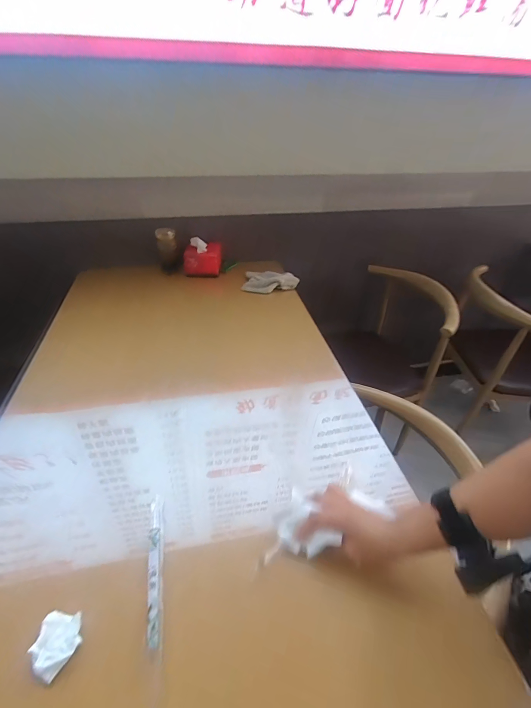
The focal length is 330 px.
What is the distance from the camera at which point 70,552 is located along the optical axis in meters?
1.825

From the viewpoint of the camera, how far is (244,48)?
0.761 meters

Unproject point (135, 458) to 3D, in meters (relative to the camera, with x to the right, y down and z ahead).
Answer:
(-0.621, 0.500, 1.603)

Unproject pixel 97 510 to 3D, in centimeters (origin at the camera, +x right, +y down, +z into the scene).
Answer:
(-87.8, 82.2, 175.4)

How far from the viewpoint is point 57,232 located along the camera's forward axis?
104.4cm

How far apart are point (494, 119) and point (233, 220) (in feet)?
2.816

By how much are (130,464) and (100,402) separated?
0.416 m

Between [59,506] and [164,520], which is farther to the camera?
[164,520]

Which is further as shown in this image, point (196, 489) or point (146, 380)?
point (196, 489)

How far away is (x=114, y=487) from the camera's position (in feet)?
5.631

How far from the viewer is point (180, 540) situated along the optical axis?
1.945 m

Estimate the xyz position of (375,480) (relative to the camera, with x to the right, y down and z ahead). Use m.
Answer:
(0.690, 0.792, 2.092)

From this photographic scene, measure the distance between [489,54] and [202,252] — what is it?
3.200 ft

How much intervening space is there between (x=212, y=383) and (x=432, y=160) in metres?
1.165

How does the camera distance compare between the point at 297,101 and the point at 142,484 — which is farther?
the point at 142,484

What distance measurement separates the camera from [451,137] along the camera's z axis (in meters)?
1.076

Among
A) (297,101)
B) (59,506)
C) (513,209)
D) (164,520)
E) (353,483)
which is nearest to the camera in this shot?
(297,101)

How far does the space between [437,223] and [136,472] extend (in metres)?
1.748

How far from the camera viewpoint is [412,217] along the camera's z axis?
4.018 ft

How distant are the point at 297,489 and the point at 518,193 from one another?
172.9cm

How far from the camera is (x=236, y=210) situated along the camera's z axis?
106.1cm

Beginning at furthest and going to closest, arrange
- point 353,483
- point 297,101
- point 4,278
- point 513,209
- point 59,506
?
point 353,483 → point 59,506 → point 513,209 → point 4,278 → point 297,101

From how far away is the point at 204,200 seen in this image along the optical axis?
100.7 centimetres
